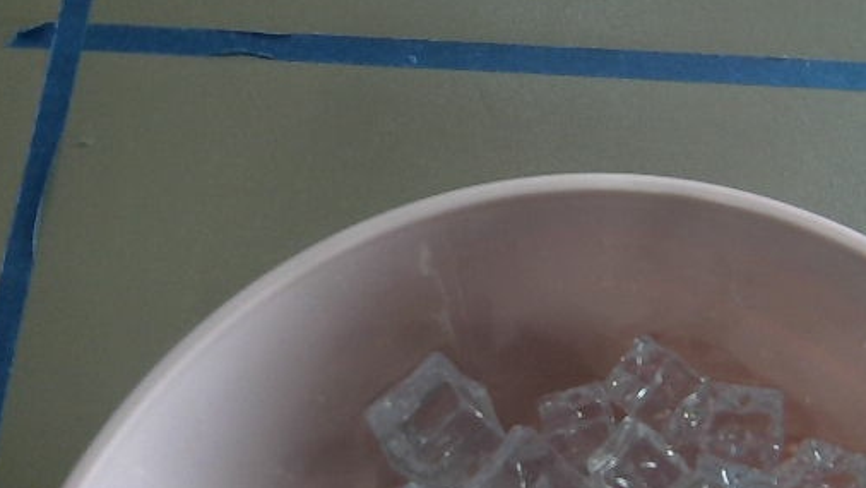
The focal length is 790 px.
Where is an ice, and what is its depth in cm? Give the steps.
Position in the image: (433, 425)
Edges: (394, 466), (476, 384)
Size in pixels = √((476 − 394)² + (466 − 384)²) = 116 px
Actual size ≈ 2.8 cm
Distance = focal length × actual size / size in pixels = 790 × 2.8 / 116 = 19.1 cm
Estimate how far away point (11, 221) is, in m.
0.246
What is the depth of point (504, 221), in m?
0.150
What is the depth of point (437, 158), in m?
0.250
